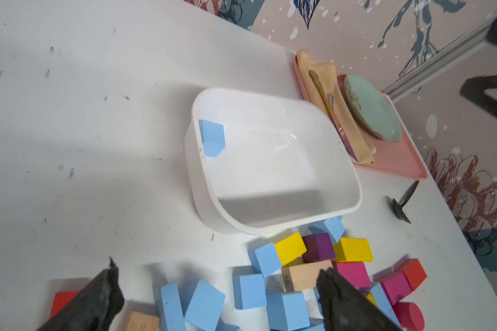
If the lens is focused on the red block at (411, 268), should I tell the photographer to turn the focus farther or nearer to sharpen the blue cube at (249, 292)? Nearer.
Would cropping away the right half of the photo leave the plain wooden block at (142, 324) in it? Yes.
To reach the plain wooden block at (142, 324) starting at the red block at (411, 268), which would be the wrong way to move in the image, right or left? Right.
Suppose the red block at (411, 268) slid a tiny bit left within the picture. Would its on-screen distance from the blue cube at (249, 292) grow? No.
